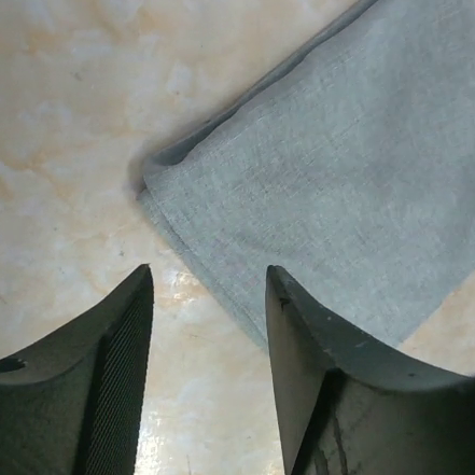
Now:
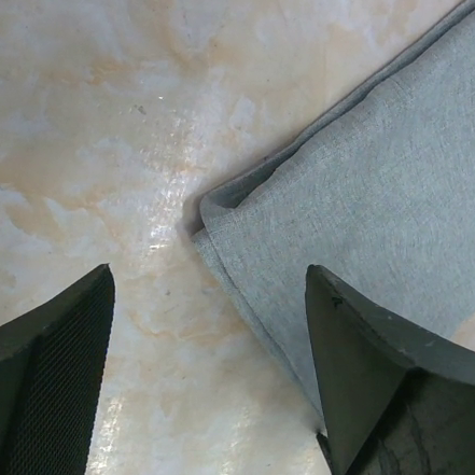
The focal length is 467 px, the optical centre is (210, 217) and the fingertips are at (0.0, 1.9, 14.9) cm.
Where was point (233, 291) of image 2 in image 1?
[184, 250]
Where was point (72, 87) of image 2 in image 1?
[9, 57]
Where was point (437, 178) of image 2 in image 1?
[397, 141]
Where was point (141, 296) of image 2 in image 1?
[95, 256]
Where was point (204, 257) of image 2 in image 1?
[149, 216]
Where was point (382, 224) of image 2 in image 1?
[338, 186]
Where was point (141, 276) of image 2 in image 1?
[93, 236]
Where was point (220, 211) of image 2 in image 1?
[159, 169]
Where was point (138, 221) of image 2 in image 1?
[85, 182]
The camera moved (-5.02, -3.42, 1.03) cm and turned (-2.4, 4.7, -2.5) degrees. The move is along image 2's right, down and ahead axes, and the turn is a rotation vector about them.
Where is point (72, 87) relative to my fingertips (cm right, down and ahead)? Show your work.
Match in image 1: (9, 57)
Lens distortion: small
Without the rotation = (9, 57) rotated by (2.4, -4.7, 2.5) degrees = (-34, 18)
Disparity in x = -34 - 72 = -106 px
Pixels from centre = -34 - 210 = -244 px
Depth = (focal length * move right - pixels from centre * move ahead) / disparity = (467 * (-5.02) - (-244) * 1.03) / (-106) = (-2344.34 - (-251.32)) / (-106) = -2093.02 / (-106) = 19.7 cm
Right of the camera = (x - centre x) * depth / focal length = (72 - 210) * 19.7 / 467 = -5.8 cm
Down from the camera = (y - centre y) * depth / focal length = (87 - 217) * 19.7 / 467 = -5.5 cm
Offset = (right, down, depth) - fingertips = (-5.8, -5.5, 19.7) - (0.0, 1.9, 14.9) = (-5.8, -7.4, 4.8) cm
Is that point where the fingertips would close? no
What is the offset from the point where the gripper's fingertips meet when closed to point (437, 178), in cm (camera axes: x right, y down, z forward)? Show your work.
Match in image 1: (397, 141)
Lens distortion: small
Without the rotation = (397, 141) rotated by (2.4, -4.7, 2.5) degrees = (358, 131)
Disparity in x = 358 - 437 = -79 px
Pixels from centre = 358 - 210 = 148 px
Depth = (focal length * move right - pixels from centre * move ahead) / disparity = (467 * (-5.02) - 148 * 1.03) / (-79) = (-2344.34 - 152.44) / (-79) = -2496.78 / (-79) = 31.6 cm
Right of the camera ≈ 15.5 cm
Down from the camera ≈ -2.7 cm
Offset = (right, down, depth) - fingertips = (15.5, -2.7, 31.6) - (0.0, 1.9, 14.9) = (15.5, -4.6, 16.7) cm
Is that point where the fingertips would close? no
